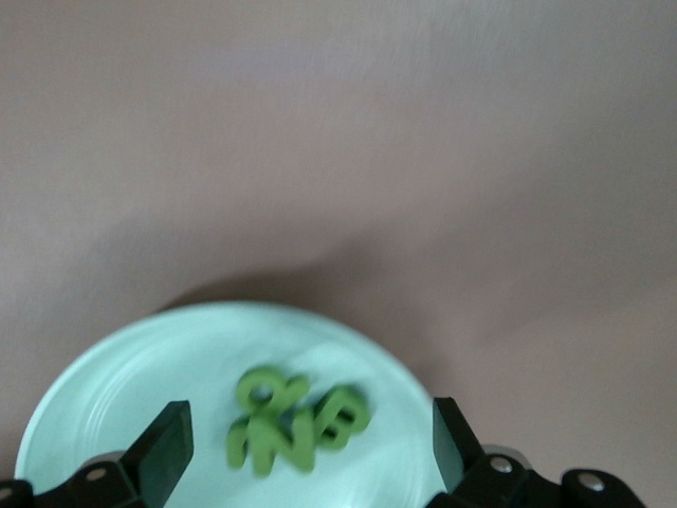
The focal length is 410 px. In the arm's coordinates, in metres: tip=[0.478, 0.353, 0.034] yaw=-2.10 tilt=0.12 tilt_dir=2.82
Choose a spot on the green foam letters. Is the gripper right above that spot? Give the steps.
Green foam letters: at (297, 424)
Going straight down, the gripper lands at: (315, 366)
Error right in the picture ≈ -0.009 m
Error up in the picture ≈ -0.025 m
Picture right, in the arm's axes = (cos(yaw), sin(yaw)) = (cos(-2.10), sin(-2.10)) = (-0.505, -0.863)
Picture up, in the arm's axes = (-sin(yaw), cos(yaw)) = (0.863, -0.505)
Move = error right × picture right + error up × picture up = -0.009 × (-0.505, -0.863) + (-0.025) × (0.863, -0.505) = (-0.017, 0.020) m
Target = tip + move = (0.478, 0.353) + (-0.017, 0.020) = (0.461, 0.373) m
Length of the move = √((-0.017)² + 0.020²) = 0.026 m
Lined up (within 0.02 m)? 0.026 ≥ 0.02, so no
